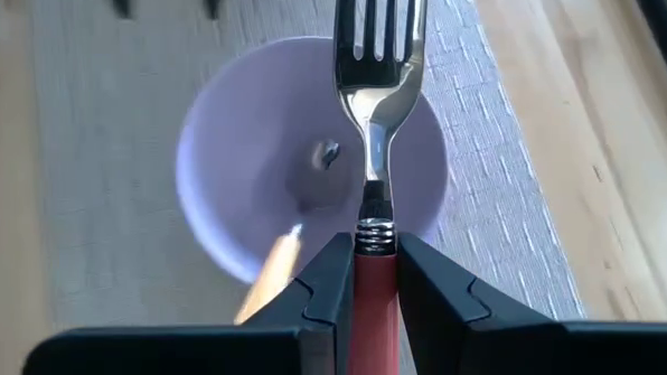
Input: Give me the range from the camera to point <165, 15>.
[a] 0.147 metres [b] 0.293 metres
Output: [b]
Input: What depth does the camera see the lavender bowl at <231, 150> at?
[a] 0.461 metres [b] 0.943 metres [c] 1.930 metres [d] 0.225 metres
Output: [d]
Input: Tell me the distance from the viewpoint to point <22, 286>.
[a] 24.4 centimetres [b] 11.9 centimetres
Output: [a]
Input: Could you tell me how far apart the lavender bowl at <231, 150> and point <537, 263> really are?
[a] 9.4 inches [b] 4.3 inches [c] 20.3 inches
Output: [a]
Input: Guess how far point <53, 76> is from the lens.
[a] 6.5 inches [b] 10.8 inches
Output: [b]
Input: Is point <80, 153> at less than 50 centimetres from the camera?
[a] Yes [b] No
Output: [a]
